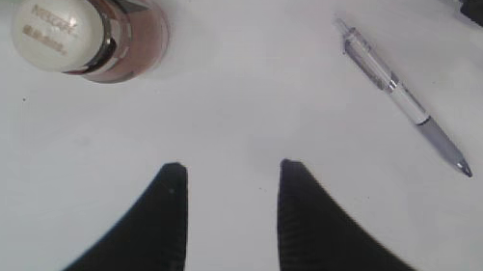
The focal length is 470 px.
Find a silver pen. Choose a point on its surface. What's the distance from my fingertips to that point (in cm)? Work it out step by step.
Where the fingertips would meet: at (231, 197), depth ≈ 12.0 cm
Silver pen: at (356, 46), depth ≈ 33.8 cm
Ahead = object depth - fingertip depth = 33.8 - 12.0 = 21.8 cm
Right of the fingertips ≈ 9.3 cm
Down from the fingertips ≈ -5.0 cm
Distance = √(ahead² + right² + down²) = √(21.8² + 9.3² + (-5.0)²) = 24.2 cm
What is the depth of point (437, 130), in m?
0.342
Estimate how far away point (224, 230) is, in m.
0.354
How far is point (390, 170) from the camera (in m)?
0.351
